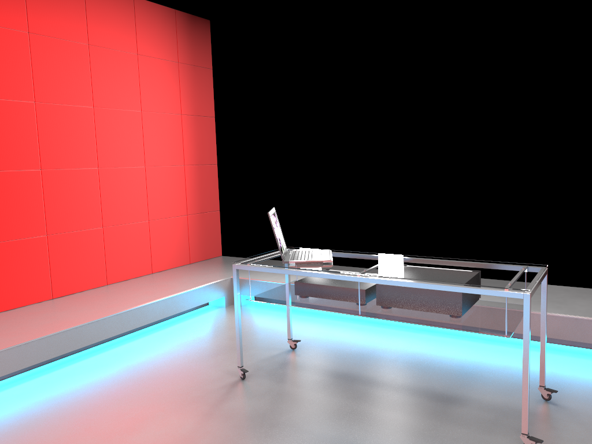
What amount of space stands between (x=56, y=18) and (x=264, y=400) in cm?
325

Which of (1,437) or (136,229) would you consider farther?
(136,229)

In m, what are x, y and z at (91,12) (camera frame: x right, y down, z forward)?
(-1.67, -1.71, 4.18)

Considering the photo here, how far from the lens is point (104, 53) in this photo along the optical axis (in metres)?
4.30

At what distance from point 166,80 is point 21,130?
154cm

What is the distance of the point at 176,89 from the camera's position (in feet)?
16.4

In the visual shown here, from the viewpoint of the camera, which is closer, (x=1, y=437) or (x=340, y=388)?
(x=1, y=437)

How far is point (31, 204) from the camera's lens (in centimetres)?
381

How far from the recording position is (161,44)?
15.8 feet

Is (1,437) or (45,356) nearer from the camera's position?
(1,437)

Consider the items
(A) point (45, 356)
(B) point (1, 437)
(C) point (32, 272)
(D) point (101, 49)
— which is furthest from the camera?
(D) point (101, 49)

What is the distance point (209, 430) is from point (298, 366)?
2.75ft

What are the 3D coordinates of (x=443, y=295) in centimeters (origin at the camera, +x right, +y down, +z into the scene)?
(69, 35, 242)

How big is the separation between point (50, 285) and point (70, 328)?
2.92 ft

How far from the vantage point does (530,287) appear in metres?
2.10

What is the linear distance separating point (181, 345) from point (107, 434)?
1180 mm

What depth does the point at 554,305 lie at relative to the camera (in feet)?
11.0

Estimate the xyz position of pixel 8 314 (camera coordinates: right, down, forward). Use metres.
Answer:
(-2.01, 0.65, 3.60)

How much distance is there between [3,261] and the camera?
3.65m

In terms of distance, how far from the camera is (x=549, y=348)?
129 inches

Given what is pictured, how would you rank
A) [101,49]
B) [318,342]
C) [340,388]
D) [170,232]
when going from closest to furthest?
[340,388] → [318,342] → [101,49] → [170,232]

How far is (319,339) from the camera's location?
11.8 feet

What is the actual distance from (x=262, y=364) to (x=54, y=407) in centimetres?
117
